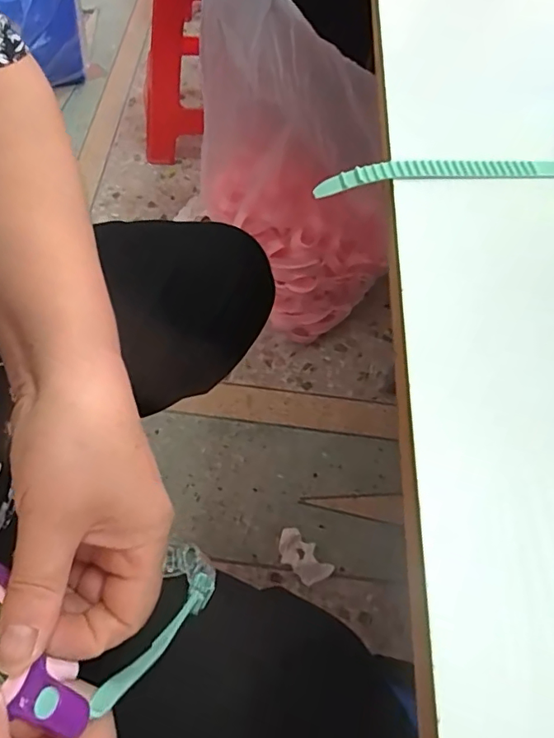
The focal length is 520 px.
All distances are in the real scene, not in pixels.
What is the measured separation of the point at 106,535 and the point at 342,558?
0.773 m

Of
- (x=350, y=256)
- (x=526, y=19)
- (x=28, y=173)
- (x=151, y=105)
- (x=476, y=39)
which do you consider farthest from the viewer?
(x=151, y=105)

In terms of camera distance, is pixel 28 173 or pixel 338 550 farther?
pixel 338 550

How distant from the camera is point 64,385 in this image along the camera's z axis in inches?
8.66

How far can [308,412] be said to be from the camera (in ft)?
3.490

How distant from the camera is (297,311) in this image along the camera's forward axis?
1.087m

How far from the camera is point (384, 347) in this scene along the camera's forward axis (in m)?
1.162

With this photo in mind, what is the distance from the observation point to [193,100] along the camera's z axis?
1.508 metres

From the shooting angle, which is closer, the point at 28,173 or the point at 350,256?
the point at 28,173

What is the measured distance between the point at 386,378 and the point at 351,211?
353 millimetres

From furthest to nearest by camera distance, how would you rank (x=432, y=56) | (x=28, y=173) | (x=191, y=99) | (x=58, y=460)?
(x=191, y=99) > (x=432, y=56) > (x=28, y=173) > (x=58, y=460)

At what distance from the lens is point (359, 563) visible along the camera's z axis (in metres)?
0.934

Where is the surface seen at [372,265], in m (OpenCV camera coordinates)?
(0.191, -0.216, 1.089)

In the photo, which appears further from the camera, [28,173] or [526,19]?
[526,19]

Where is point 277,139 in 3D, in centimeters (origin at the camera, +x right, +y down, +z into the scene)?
(-0.1, -42.0, 92.4)

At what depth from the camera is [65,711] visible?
0.676 ft

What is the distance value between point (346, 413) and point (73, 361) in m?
0.883

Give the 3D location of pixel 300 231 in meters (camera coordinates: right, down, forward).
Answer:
(0.043, -0.273, 1.022)

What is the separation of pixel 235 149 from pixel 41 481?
2.945 ft

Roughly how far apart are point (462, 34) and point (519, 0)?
15.3cm

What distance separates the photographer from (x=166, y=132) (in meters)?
1.313

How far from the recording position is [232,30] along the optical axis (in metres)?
0.771

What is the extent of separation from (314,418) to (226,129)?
58.2 centimetres
